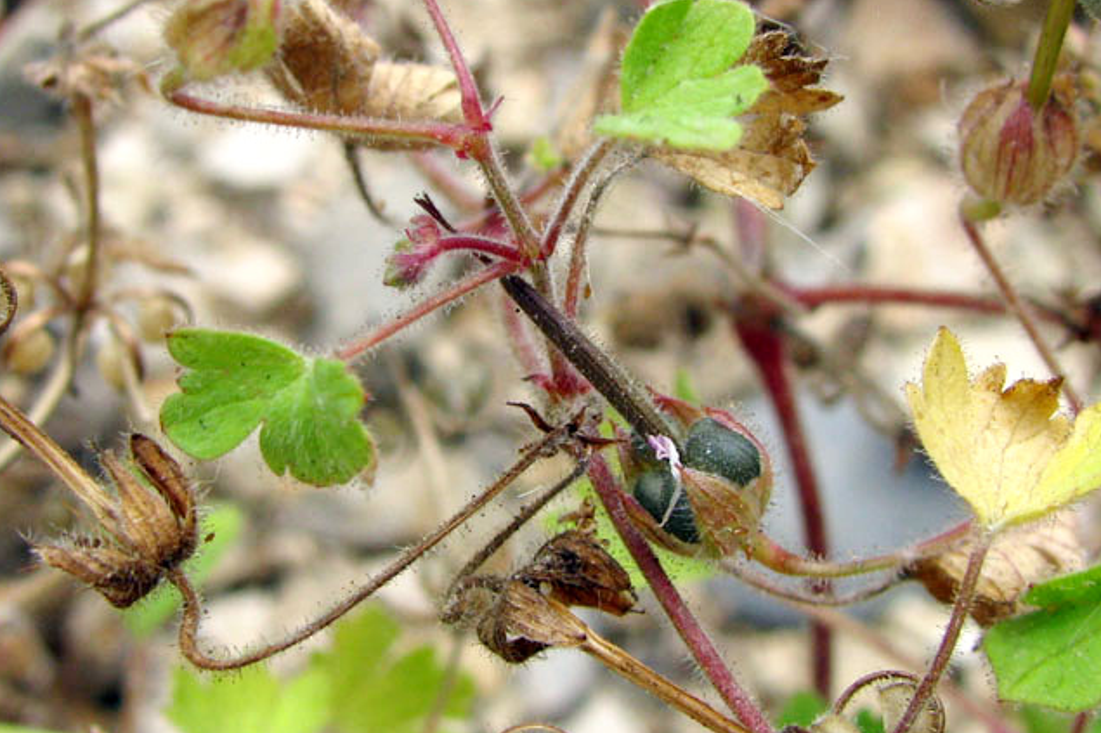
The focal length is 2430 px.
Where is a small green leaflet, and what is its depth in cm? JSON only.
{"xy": [328, 702], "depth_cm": 16.9}
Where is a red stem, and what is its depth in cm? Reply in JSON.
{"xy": [794, 456], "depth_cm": 16.6}
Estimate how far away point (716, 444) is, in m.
0.121
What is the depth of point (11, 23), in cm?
22.6
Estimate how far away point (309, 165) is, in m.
0.230
